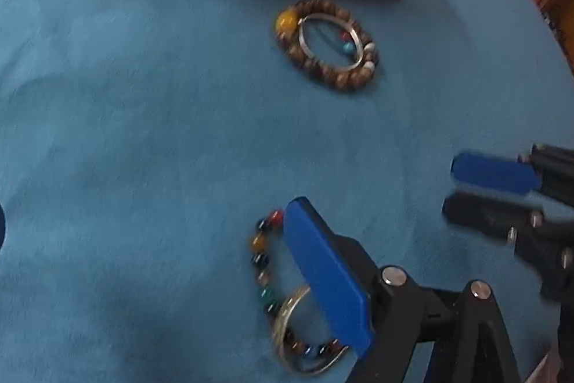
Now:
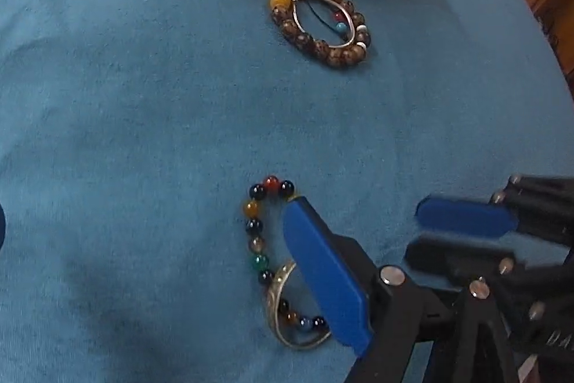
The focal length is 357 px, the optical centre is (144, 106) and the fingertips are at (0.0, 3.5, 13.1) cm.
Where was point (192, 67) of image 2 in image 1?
[197, 99]
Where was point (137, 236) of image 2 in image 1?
[145, 273]
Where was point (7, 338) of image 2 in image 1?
[20, 369]
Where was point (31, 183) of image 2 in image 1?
[39, 222]
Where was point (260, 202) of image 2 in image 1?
[266, 234]
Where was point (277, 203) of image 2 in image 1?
[283, 234]
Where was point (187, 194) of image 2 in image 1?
[194, 230]
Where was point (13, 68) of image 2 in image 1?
[18, 106]
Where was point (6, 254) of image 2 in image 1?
[17, 291]
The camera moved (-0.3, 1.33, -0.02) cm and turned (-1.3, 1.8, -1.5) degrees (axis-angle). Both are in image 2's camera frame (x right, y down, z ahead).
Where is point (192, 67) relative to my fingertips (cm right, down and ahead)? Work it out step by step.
Match in image 1: (197, 99)
Lens distortion: small
Without the rotation = (197, 99) rotated by (1.3, -1.8, 1.5) degrees = (186, 92)
Parallax in y = 92 - 67 = 25 px
Pixels from centre = 92 - 106 = -14 px
Depth = (focal length × move down - pixels from centre × move ahead) / parallax = (357 × 1.33 - (-14) × (-0.02)) / 25 = (474.81 - 0.28) / 25 = 474.53 / 25 = 19.0 cm
Right of the camera = (x - centre x) × depth / focal length = (192 - 144) × 19.0 / 357 = 2.6 cm
Down from the camera = (y - centre y) × depth / focal length = (67 - 106) × 19.0 / 357 = -2.1 cm
From the fingertips = (right, down, depth) - fingertips = (2.6, -2.1, 19.0) - (0.0, 3.5, 13.1) = (2.6, -5.6, 5.9) cm
Between the fingers? no
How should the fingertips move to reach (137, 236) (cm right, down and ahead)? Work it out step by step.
Match in image 1: (145, 273)
Lens distortion: too large to triangulate
Depth by eye ≈ 14.1 cm
Right of the camera ≈ -0.3 cm
Down from the camera ≈ 5.4 cm
From the fingertips = (right, down, depth) - fingertips = (-0.3, 5.4, 14.1) - (0.0, 3.5, 13.1) = (-0.3, 1.9, 1.0) cm
Between the fingers? no
